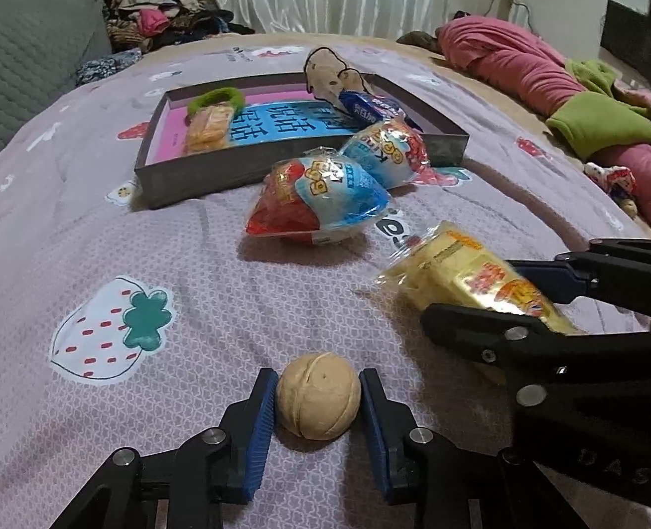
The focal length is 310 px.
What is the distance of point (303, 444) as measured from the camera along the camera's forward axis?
101 millimetres

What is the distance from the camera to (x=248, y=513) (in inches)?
3.12

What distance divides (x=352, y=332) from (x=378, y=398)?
1.74 inches

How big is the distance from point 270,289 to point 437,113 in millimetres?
292

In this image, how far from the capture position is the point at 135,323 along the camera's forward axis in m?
0.132

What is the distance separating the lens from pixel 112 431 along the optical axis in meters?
0.092

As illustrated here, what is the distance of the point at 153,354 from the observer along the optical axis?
12.1 cm

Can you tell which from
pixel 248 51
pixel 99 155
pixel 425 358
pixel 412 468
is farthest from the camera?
pixel 248 51

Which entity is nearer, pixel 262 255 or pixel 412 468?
pixel 412 468

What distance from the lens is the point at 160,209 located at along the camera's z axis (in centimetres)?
20.6

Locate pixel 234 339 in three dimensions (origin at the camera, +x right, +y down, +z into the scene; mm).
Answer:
(-41, 33, 132)

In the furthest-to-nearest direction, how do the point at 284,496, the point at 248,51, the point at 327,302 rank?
the point at 248,51
the point at 327,302
the point at 284,496

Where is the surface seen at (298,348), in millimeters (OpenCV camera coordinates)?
(-12, 37, 130)

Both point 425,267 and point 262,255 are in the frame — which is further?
point 262,255

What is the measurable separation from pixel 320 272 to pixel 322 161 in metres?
0.059

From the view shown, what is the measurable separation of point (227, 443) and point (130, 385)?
0.238ft

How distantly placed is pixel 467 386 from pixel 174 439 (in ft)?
0.409

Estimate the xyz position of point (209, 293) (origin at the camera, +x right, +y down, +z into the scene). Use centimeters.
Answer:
(-5.9, 1.4, 14.9)

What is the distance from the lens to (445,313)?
4.43 inches

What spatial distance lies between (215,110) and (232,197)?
0.408ft

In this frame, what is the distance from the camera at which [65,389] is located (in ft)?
0.322

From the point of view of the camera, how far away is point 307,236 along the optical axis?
0.533 ft

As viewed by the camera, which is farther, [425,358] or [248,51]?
[248,51]
